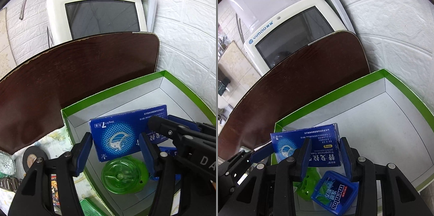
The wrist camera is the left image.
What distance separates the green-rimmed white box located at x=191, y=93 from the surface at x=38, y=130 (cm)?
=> 35.5 centimeters
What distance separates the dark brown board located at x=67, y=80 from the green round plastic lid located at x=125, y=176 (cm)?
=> 15.1 centimeters
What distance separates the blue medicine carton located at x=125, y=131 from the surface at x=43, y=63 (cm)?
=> 13.7 centimeters
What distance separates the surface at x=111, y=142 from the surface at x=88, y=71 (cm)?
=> 11.3 centimeters
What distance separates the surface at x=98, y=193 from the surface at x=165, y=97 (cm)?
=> 28.0 centimeters
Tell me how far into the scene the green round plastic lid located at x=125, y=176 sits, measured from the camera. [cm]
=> 8.9 centimeters
